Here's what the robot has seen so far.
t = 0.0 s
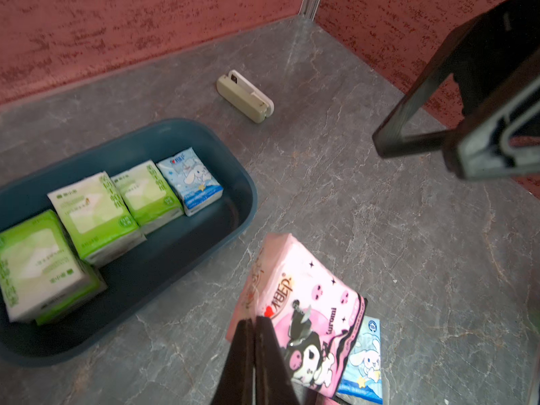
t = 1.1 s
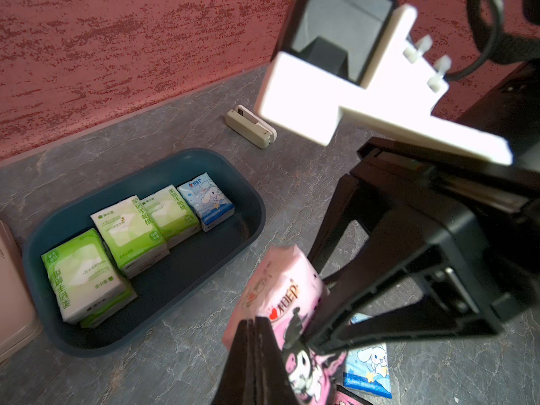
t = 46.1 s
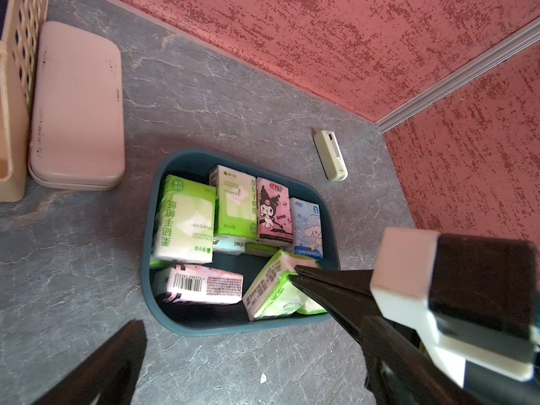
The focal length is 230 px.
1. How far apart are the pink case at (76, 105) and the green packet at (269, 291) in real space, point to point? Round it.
24 cm
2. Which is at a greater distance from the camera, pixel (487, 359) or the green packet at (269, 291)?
the green packet at (269, 291)
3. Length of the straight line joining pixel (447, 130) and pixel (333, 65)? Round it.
41 cm
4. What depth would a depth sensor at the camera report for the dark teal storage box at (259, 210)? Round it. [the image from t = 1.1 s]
30 cm
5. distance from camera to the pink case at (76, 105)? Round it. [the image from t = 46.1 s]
20 cm
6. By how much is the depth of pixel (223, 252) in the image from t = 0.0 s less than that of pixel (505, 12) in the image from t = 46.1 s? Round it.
24 cm
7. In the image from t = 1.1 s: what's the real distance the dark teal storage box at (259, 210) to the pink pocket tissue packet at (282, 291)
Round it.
20 cm
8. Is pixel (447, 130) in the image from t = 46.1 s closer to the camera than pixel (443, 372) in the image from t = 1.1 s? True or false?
false
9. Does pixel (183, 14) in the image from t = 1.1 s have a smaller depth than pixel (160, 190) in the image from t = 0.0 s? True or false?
false
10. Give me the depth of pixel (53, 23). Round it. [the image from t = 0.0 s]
30 cm
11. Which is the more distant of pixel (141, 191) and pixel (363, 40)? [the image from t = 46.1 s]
pixel (363, 40)
